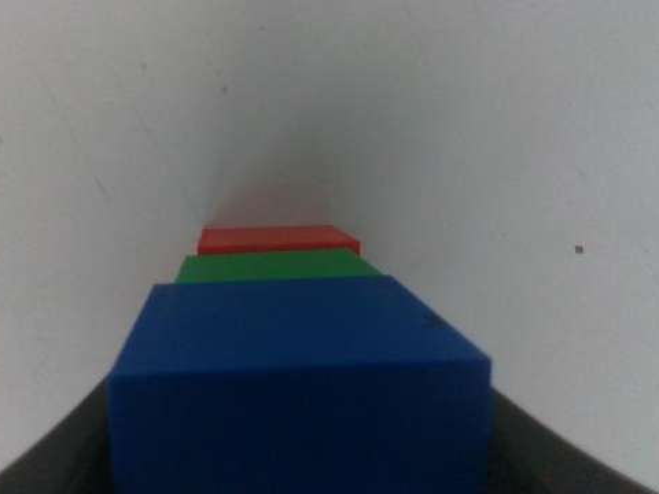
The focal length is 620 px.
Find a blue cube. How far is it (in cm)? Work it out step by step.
Position in the image: (299, 386)
Edges: (109, 384), (489, 384)
Span in the image = 489 − 109 = 380 px
Actual span ≈ 5.7 cm
Depth = focal length × actual span ÷ span in the image = 620 × 5.7 ÷ 380 = 9.3 cm
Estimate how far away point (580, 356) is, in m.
0.25
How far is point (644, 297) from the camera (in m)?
0.24
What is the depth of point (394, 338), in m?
0.10
